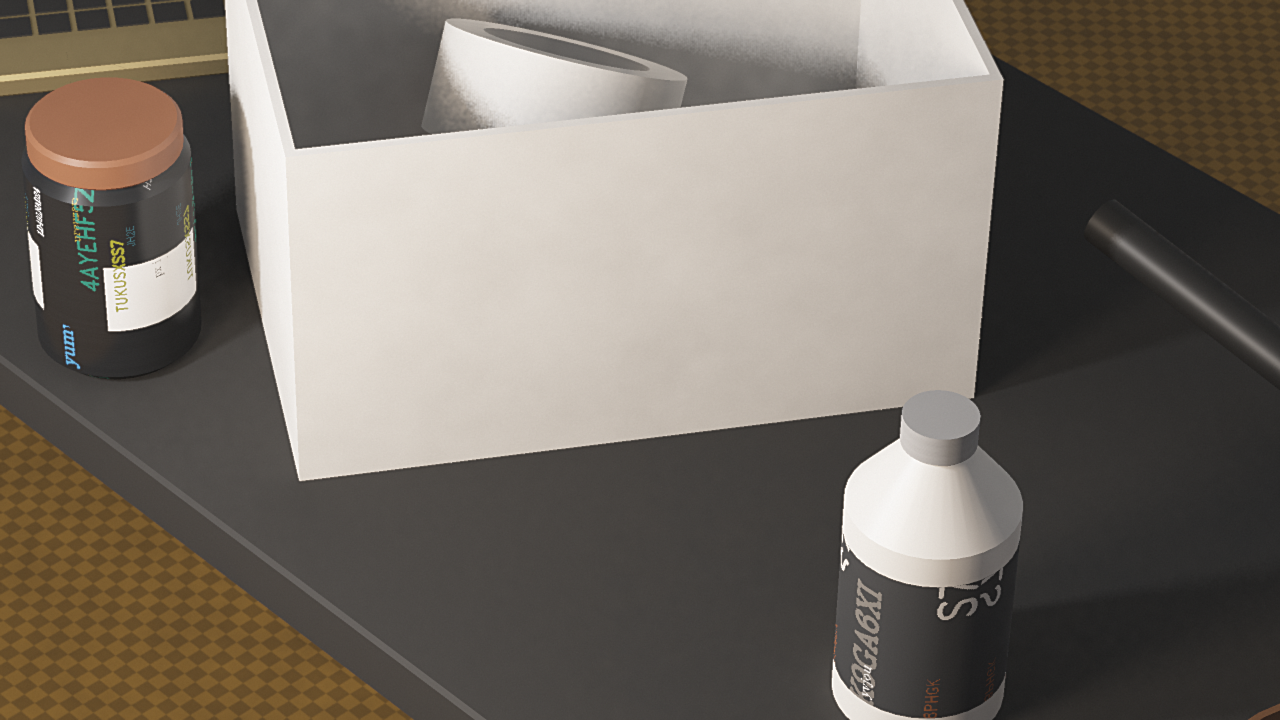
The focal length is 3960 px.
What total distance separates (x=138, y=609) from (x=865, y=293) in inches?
39.60

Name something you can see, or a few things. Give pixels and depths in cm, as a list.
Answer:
- bottle [927,572]: 152.0 cm

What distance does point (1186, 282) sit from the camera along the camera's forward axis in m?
1.71

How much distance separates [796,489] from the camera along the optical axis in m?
1.70

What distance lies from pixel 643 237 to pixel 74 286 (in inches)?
9.95

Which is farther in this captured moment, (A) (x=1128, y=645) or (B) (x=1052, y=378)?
(B) (x=1052, y=378)

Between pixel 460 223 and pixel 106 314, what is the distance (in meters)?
0.18

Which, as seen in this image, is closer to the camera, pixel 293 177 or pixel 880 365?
pixel 293 177

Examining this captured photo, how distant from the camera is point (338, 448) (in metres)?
1.69

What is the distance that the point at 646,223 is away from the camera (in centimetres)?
165.1

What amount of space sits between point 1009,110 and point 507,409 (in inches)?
14.09

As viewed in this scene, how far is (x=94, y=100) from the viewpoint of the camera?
5.608ft

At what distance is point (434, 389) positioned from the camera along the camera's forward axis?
1682 millimetres

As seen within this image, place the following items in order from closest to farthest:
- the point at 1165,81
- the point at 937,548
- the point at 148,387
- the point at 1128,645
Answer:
the point at 937,548, the point at 1128,645, the point at 148,387, the point at 1165,81

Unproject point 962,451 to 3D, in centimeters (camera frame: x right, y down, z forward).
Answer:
(12.3, 3.5, 151.1)

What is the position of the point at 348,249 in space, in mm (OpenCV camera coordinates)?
(-120, -45, 1626)

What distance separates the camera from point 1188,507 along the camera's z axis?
1695 millimetres

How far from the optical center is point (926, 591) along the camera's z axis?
152.6 cm
